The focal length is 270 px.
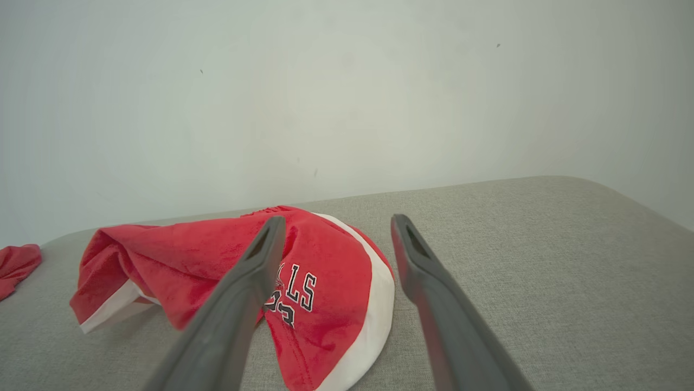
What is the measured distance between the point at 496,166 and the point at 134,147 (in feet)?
2.64

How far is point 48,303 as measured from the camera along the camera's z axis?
0.30 meters

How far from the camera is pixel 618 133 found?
50.4 cm

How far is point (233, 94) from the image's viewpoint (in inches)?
21.14

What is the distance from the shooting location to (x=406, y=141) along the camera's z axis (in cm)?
55.0

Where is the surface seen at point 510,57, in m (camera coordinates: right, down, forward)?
(0.298, -0.248, 0.471)

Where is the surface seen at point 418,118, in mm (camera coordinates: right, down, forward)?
(145, -152, 529)

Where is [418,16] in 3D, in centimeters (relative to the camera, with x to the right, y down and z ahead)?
(12.8, -31.1, 45.8)

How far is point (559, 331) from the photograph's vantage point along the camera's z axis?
0.19m

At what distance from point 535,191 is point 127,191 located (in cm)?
86.5

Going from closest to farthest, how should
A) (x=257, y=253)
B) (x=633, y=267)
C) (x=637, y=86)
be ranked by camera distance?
(x=257, y=253)
(x=633, y=267)
(x=637, y=86)

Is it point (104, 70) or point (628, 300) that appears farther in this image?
point (104, 70)

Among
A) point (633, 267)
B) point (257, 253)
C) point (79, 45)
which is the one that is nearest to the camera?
point (257, 253)

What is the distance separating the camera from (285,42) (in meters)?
0.49

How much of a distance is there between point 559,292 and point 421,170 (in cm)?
38.2

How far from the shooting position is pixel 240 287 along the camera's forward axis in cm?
7.6

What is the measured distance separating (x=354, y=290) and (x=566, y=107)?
0.56 metres

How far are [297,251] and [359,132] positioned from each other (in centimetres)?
38.9

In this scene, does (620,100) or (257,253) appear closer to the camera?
(257,253)

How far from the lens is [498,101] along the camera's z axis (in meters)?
0.50

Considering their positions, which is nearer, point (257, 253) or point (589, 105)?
point (257, 253)

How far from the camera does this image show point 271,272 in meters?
0.09

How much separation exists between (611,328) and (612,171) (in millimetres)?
527
